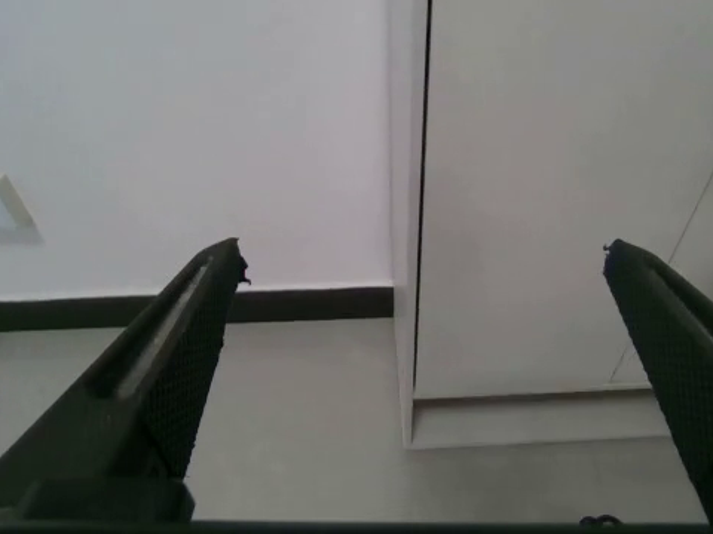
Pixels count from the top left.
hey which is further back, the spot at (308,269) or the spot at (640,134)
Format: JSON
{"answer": "spot at (308,269)"}
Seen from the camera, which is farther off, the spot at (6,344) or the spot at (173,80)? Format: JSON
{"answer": "spot at (6,344)"}
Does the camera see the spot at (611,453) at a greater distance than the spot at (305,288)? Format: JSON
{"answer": false}
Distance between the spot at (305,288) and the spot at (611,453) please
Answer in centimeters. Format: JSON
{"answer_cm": 54.1}
